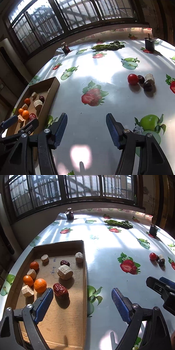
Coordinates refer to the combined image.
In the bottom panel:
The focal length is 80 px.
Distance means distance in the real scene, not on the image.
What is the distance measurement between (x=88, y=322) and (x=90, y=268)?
0.470ft

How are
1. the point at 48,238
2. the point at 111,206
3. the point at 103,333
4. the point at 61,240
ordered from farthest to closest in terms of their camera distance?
the point at 111,206 → the point at 48,238 → the point at 61,240 → the point at 103,333

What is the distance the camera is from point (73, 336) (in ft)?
0.36

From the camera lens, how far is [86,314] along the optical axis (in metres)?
0.12

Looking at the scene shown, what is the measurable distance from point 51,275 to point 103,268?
14.7 cm

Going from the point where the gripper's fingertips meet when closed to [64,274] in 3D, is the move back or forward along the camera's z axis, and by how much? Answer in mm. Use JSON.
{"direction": "forward", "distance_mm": 56}

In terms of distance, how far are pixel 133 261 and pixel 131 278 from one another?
2.85 inches

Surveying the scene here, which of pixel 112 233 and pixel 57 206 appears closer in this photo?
pixel 112 233

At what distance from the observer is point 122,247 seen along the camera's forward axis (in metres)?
0.30

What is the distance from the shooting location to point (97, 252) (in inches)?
11.02

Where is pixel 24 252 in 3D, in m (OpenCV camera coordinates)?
(-0.268, -0.045, 0.279)

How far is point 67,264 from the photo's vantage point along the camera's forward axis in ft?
0.72

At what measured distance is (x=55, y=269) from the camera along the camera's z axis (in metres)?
0.23

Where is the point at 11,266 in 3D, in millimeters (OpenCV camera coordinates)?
(-1793, 63, 1346)

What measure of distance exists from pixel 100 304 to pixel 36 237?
42.0 cm

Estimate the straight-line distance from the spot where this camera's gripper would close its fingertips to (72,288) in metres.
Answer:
0.07

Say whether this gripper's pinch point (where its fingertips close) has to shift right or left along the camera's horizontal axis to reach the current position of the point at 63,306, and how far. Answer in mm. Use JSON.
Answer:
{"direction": "left", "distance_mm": 42}

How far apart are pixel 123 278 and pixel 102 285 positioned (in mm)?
60

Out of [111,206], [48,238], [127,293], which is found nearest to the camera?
[127,293]

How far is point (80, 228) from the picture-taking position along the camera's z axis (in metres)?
0.43

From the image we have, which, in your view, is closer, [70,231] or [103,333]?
[103,333]

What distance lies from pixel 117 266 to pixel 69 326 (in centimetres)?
19.7

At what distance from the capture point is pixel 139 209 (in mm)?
989

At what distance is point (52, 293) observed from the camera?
103mm

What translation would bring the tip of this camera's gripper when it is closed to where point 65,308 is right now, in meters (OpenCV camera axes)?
(-0.038, 0.059, 0.022)

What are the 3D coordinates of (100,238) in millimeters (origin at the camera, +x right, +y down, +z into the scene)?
(56, -106, 347)

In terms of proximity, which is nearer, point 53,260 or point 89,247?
point 53,260
